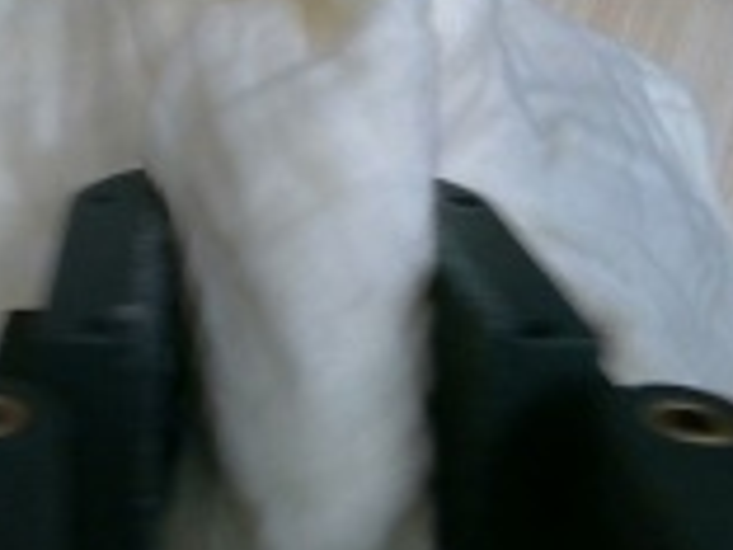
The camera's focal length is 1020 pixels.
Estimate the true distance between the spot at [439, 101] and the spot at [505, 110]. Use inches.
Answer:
around 0.5 inches
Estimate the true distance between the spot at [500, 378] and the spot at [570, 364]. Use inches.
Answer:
around 0.2 inches
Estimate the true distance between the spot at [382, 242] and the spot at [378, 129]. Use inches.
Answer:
around 0.4 inches
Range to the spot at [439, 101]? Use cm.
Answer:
around 10.7 centimeters
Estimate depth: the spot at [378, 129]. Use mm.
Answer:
around 90 millimeters
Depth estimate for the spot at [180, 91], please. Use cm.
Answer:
around 9.4 centimeters
